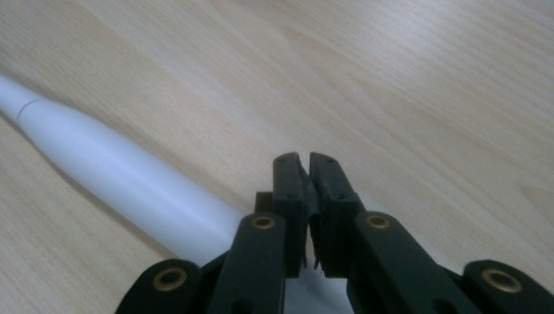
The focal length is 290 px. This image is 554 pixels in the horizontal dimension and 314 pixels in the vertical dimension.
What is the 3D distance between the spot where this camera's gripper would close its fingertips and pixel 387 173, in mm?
52

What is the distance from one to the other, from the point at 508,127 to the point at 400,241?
0.445ft

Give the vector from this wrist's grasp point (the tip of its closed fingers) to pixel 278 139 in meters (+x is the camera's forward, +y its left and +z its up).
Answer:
(0.028, 0.008, 0.015)

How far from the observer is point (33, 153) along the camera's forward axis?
13.0 centimetres

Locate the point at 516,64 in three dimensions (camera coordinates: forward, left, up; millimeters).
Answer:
(168, -143, 55)

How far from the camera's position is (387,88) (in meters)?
0.155

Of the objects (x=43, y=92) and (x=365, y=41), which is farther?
(x=365, y=41)

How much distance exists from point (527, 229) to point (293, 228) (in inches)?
5.00

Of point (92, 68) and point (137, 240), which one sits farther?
point (92, 68)

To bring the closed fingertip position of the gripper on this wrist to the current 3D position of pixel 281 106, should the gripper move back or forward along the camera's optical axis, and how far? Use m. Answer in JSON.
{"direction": "forward", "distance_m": 0.035}

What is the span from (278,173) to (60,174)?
106 mm

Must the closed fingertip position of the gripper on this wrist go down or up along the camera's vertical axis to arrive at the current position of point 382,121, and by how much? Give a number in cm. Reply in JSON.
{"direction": "up", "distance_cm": 2.5}

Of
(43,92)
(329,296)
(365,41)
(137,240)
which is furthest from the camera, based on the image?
(365,41)

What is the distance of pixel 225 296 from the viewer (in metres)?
0.049

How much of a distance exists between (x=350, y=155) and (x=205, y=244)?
83 mm

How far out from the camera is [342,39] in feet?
0.544

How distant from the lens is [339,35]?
0.167m

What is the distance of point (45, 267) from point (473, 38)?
251mm

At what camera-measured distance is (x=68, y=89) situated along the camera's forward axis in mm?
143

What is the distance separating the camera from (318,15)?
0.172 m

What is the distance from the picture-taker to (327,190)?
8.0 centimetres

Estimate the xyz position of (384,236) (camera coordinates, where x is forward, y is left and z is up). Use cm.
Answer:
(6.5, -2.5, -1.8)

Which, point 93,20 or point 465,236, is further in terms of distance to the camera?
point 93,20

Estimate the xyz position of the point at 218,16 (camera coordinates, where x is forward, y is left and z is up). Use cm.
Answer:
(16.6, 3.4, 8.2)

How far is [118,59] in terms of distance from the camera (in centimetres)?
15.1

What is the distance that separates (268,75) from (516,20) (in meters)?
0.166

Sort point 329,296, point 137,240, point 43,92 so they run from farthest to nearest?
1. point 43,92
2. point 137,240
3. point 329,296
